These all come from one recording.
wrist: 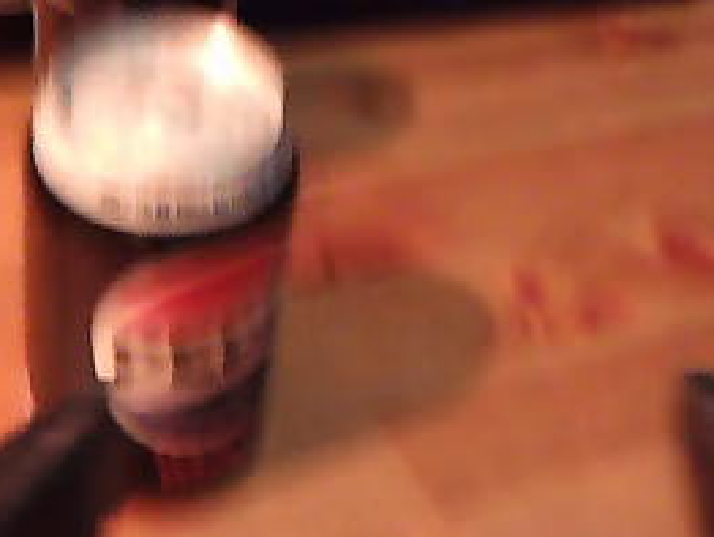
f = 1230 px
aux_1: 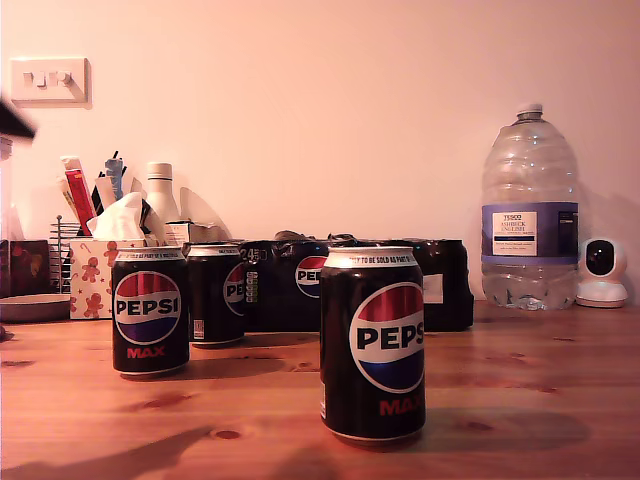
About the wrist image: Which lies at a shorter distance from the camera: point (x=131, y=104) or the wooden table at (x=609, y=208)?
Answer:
point (x=131, y=104)
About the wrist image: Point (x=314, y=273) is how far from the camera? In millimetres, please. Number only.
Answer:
413
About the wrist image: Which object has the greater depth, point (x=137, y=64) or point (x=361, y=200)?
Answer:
point (x=361, y=200)
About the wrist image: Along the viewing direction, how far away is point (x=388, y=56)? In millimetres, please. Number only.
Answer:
514
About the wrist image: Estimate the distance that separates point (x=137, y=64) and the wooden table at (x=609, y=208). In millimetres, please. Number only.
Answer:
228
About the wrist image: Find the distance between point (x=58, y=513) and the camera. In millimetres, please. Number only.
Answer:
116
